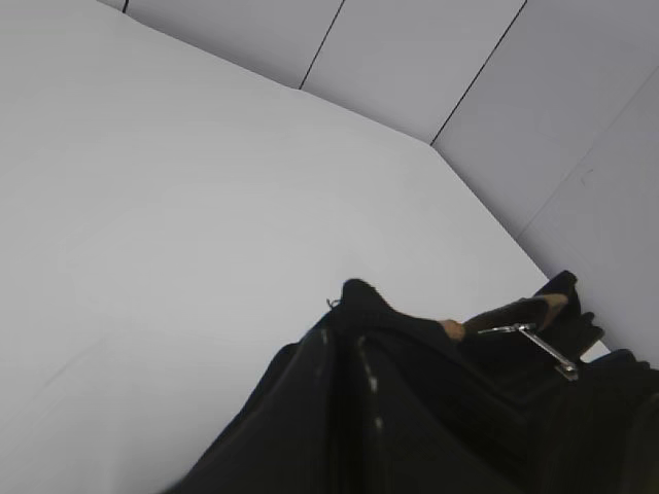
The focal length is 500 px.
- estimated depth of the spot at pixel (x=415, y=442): 0.07 meters
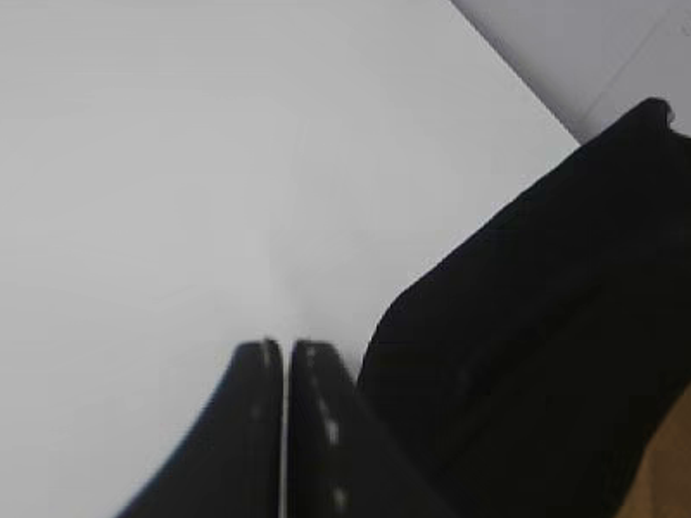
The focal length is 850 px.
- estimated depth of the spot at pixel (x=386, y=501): 0.08 meters
